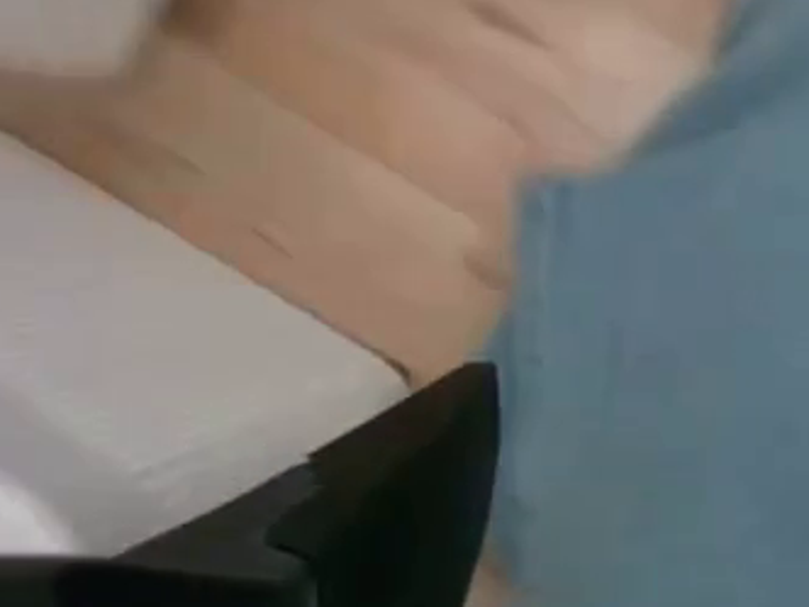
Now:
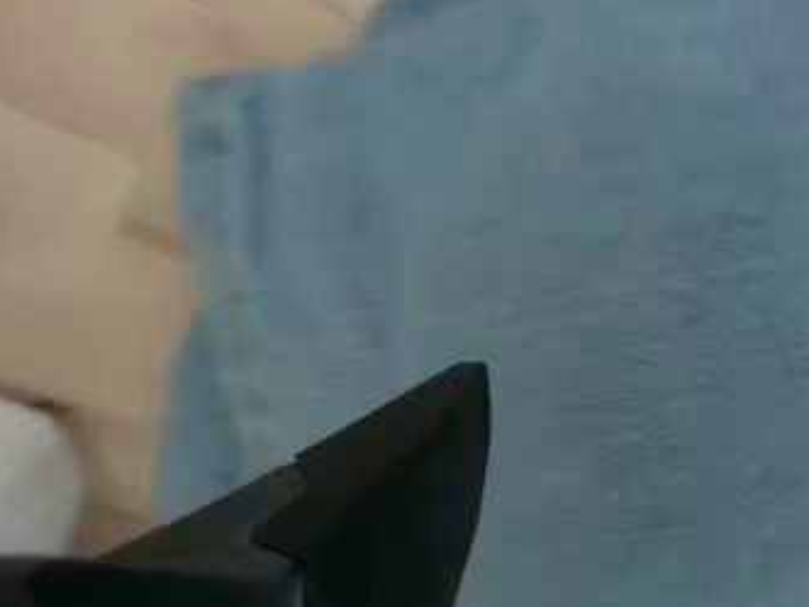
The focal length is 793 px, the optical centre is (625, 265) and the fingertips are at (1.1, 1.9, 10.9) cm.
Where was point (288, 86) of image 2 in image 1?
[582, 184]
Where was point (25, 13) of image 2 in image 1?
[439, 135]
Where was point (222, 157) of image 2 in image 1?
[537, 222]
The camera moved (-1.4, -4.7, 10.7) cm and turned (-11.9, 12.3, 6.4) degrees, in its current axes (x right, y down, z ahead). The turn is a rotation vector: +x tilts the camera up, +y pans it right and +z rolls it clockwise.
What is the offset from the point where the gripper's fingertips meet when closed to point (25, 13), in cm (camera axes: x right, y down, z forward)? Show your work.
In image 1: (439, 135)
Lens distortion: small
Corrected for the turn = (439, 135) rotated by (11.9, -12.3, -6.4) degrees = (203, -26)
Parallax in x = 203 - 25 = 178 px
Pixels from centre = 203 - 625 = -422 px
Depth = (focal length * move right - pixels from centre * move ahead) / parallax = (793 * (-1.4) - (-422) * 10.7) / 178 = (-1110.2 - (-4515.4)) / 178 = 3405.2 / 178 = 19.1 cm
Right of the camera ~ -14.6 cm
Down from the camera ~ -6.2 cm
Offset = (right, down, depth) - fingertips = (-14.6, -6.2, 19.1) - (1.1, 1.9, 10.9) = (-15.7, -8.1, 8.2) cm
Between the fingers? no
